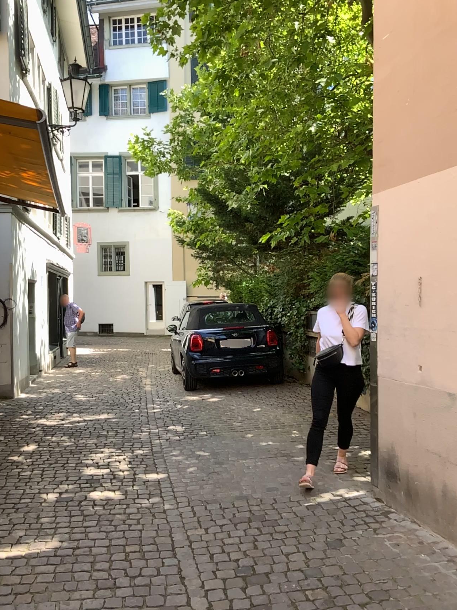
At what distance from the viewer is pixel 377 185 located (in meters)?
4.06

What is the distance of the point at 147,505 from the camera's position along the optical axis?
3982mm

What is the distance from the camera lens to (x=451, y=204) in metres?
3.25

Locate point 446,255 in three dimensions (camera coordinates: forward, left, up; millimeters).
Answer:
(3301, -1259, 286)

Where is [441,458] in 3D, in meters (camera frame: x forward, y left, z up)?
(3.34, -1.25, -0.90)

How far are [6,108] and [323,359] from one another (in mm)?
2910

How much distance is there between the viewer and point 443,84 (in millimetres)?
3302

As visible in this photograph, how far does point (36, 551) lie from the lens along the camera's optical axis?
10.7ft

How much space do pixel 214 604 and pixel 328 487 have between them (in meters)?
1.76

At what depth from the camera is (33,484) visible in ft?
14.5

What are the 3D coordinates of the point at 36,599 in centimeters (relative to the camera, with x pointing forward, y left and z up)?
(273, 93, -143)

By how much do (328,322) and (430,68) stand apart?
6.32 ft

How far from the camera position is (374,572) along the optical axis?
2.94 meters

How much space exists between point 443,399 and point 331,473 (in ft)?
4.88

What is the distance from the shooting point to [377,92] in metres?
4.05

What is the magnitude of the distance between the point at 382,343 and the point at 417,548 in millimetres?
1348

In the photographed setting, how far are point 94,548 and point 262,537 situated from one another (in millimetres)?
995

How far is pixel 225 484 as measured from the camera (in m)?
4.40
